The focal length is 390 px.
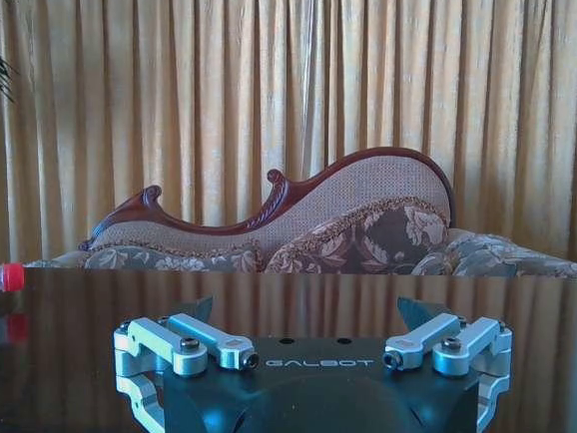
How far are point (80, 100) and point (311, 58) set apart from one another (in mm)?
1358

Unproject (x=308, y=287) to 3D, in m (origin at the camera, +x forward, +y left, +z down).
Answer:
(0.487, -0.025, 0.089)

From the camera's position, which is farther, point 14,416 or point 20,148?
point 20,148

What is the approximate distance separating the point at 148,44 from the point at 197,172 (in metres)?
0.774

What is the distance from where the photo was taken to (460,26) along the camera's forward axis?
218.6cm

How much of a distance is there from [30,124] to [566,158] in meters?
3.112

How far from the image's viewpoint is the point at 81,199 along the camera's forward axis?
2328 millimetres

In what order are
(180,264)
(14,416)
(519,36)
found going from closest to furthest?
(14,416), (180,264), (519,36)

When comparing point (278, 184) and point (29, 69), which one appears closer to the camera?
point (278, 184)

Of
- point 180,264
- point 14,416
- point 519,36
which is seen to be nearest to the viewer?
point 14,416

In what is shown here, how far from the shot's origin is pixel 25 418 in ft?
0.786

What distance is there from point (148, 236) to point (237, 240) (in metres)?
0.383

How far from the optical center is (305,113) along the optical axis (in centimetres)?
222.0

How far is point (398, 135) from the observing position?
2.271 meters

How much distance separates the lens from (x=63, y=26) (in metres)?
2.194

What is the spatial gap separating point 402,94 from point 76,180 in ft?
6.507

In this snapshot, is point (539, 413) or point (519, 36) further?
point (519, 36)

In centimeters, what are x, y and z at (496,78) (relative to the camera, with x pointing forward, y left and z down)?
(223.1, -119.7, -79.6)

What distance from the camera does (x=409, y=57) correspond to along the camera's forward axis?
2220mm

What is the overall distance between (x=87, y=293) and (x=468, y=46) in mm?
2396

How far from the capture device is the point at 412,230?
145.8 cm

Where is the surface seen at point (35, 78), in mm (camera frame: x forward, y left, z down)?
(2224, 1460, -798)

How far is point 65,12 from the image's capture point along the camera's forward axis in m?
2.185
